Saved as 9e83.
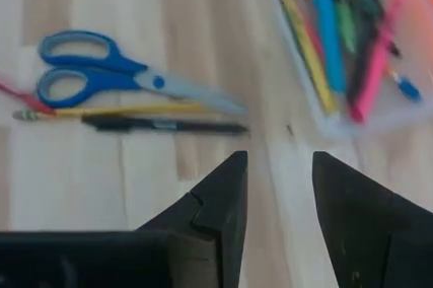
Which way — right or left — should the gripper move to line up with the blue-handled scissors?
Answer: Left.
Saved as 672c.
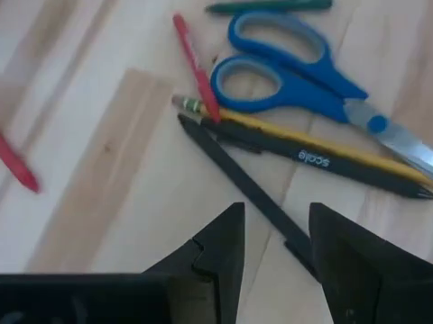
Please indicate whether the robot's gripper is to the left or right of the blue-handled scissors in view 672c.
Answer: Left.
